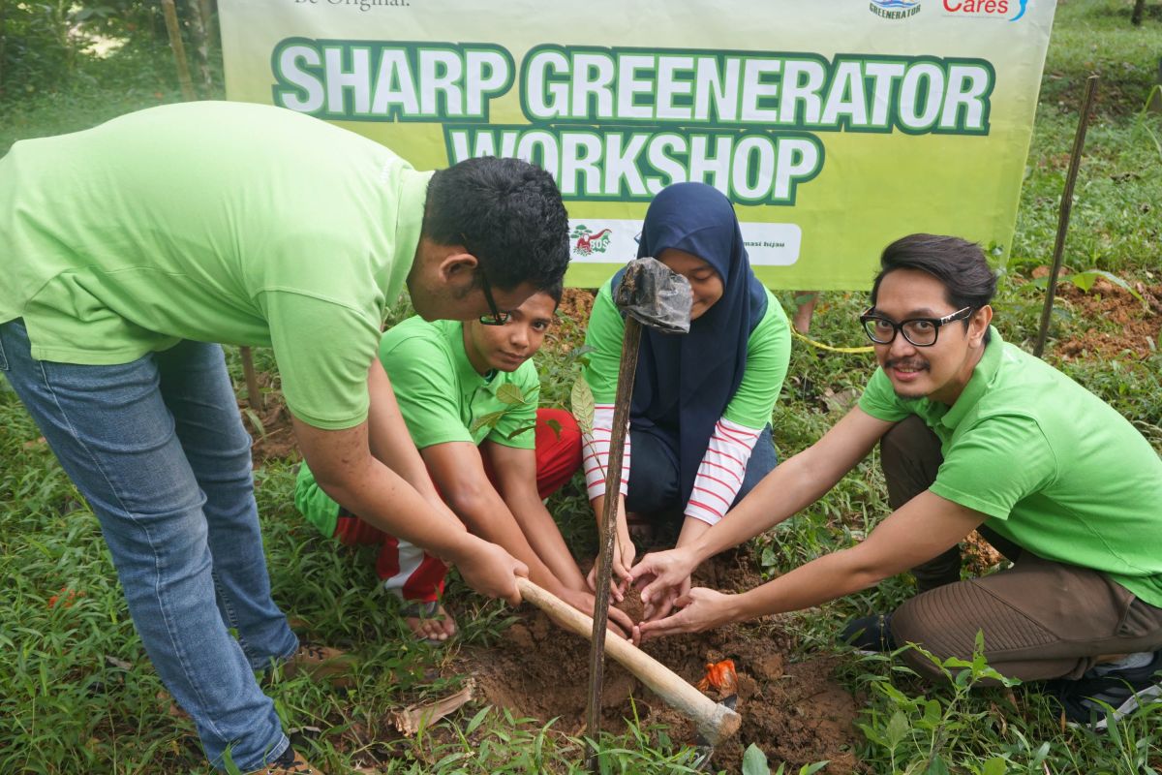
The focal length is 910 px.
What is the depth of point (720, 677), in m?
2.49
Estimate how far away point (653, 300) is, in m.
1.47
